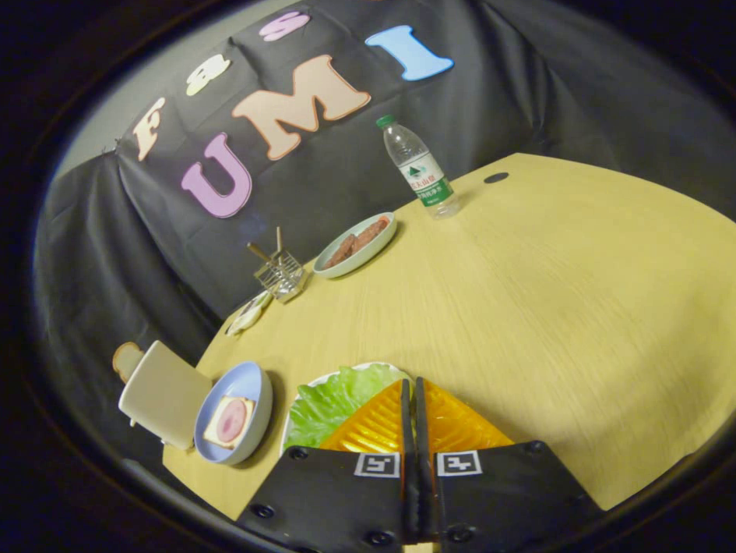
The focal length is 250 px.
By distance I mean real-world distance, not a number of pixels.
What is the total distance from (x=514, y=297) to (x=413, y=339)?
0.109m

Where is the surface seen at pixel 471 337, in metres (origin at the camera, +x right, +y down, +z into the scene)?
(0.087, 0.060, 0.200)

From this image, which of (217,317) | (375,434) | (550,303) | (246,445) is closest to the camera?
(375,434)

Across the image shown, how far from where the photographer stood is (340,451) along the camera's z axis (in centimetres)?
6.7

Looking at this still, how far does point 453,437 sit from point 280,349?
381 millimetres

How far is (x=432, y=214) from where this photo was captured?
1.429 ft

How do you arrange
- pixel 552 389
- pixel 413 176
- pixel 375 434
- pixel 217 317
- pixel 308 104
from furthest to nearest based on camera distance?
pixel 217 317 → pixel 308 104 → pixel 413 176 → pixel 552 389 → pixel 375 434

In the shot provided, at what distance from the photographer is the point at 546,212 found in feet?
0.872

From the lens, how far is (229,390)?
0.343 metres

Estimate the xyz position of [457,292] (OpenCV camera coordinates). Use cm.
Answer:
(9.4, 1.9, 25.8)

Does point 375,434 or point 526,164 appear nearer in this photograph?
point 375,434

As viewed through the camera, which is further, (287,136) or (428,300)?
(287,136)

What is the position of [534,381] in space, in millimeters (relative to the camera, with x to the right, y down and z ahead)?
(109, 82, 132)

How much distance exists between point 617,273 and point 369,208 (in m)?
0.735

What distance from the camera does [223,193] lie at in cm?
79.6

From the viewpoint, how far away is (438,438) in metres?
0.081

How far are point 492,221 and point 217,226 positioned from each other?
3.089 ft

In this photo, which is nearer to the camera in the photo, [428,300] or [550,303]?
[550,303]

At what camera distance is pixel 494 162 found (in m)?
0.554

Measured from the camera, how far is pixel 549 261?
20.5 centimetres

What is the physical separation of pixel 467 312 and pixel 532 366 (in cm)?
9.4

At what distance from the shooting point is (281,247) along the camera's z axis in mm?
589

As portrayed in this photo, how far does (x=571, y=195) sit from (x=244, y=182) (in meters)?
0.920
